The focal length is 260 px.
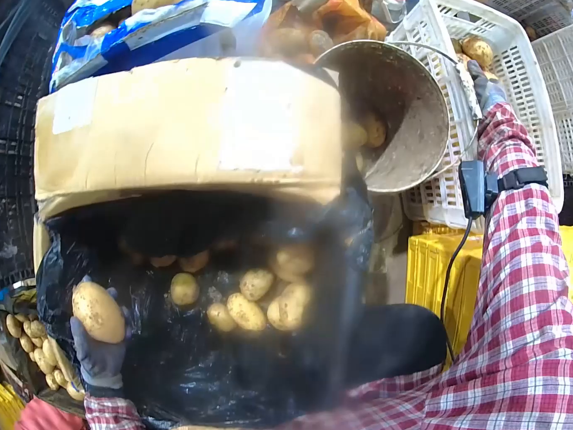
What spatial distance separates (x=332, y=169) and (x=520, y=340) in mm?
242

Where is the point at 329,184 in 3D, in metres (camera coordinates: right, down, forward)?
(0.045, -0.032, 0.268)

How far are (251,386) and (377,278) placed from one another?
422 mm

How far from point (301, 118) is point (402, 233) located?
512 millimetres

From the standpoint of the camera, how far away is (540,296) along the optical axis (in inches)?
4.73

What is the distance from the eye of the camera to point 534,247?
0.15m

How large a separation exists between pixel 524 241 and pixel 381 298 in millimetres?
515

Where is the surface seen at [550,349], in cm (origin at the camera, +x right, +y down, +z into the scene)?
(17.4, 9.4, 8.5)

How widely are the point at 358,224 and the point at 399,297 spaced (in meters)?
0.50

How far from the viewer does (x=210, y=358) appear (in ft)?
1.48

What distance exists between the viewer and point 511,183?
0.680ft

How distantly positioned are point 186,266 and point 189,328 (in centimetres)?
14.7

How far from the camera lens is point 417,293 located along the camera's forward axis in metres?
0.51

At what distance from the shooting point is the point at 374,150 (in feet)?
1.92

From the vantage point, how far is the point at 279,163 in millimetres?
256

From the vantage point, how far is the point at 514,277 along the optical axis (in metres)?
0.15

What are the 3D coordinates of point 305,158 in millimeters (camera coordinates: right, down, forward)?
(19, -58, 261)

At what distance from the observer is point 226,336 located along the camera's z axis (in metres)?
0.50
